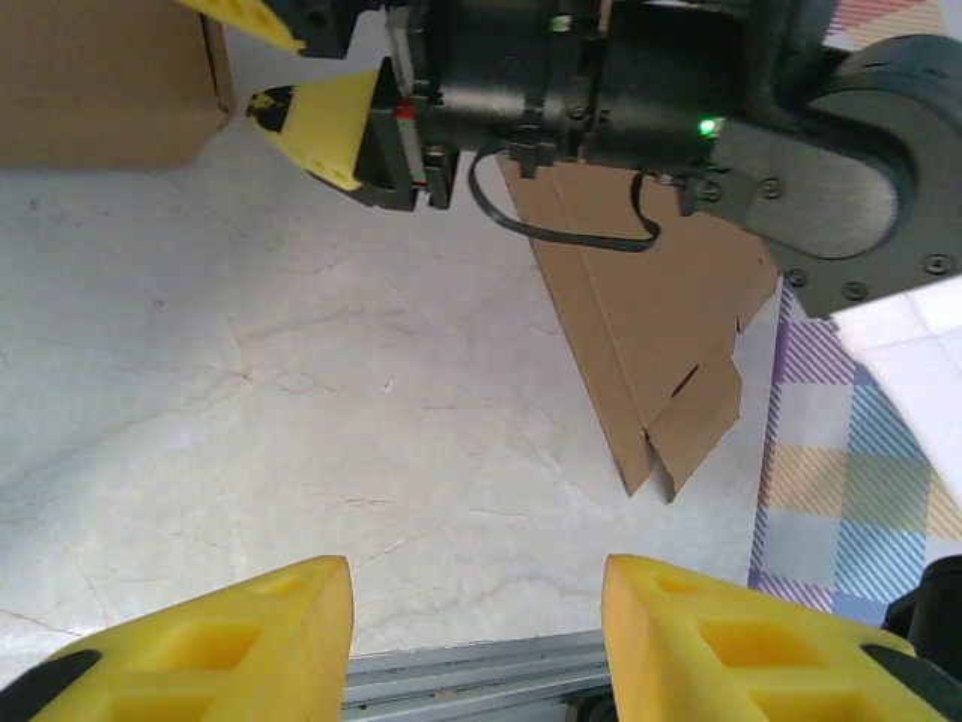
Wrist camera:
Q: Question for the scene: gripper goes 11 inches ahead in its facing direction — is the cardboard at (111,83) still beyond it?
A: no
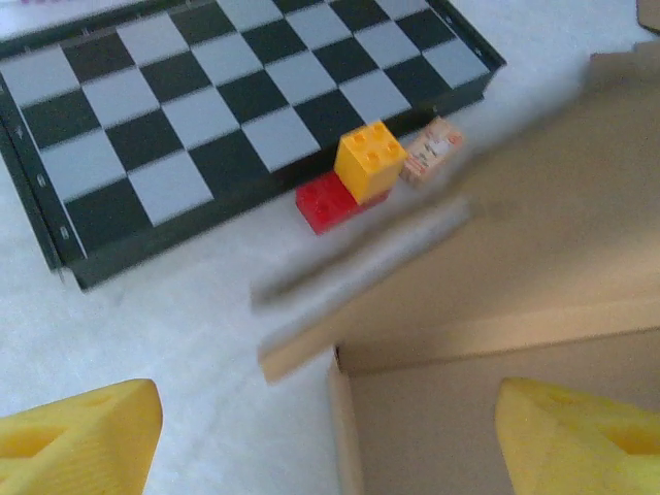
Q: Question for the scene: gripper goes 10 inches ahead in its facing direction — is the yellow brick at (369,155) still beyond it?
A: no
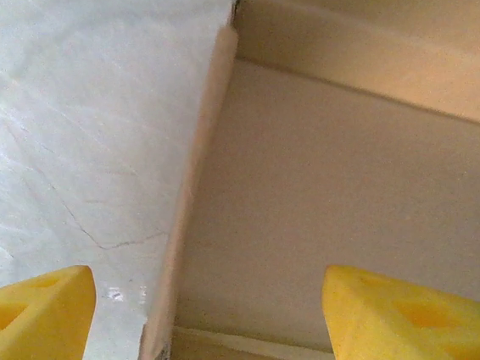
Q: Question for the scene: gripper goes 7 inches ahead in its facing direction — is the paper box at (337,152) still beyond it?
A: no
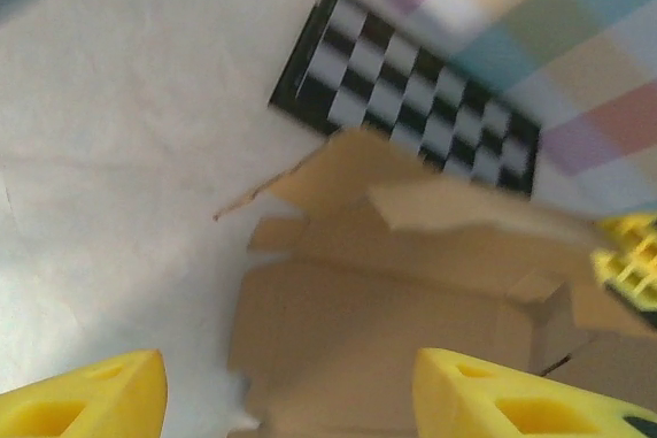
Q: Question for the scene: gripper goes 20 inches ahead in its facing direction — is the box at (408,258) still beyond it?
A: no
